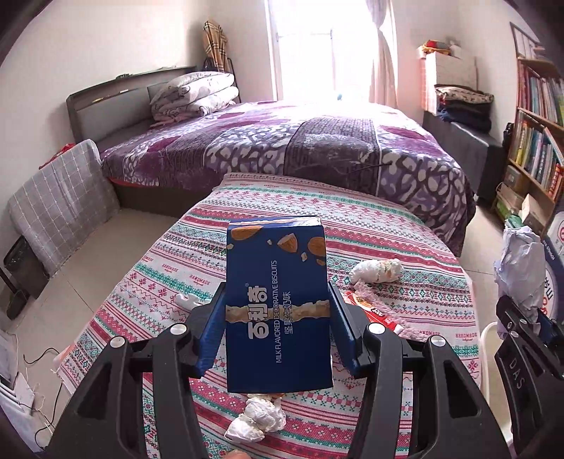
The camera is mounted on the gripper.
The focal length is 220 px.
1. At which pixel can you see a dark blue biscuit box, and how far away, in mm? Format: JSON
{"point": [278, 303], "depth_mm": 103}
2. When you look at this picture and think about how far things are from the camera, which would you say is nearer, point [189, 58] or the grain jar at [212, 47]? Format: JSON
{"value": null}
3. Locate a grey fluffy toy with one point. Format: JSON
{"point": null}
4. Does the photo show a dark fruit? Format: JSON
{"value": false}
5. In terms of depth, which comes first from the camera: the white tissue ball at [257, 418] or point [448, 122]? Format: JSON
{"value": "white tissue ball at [257, 418]"}
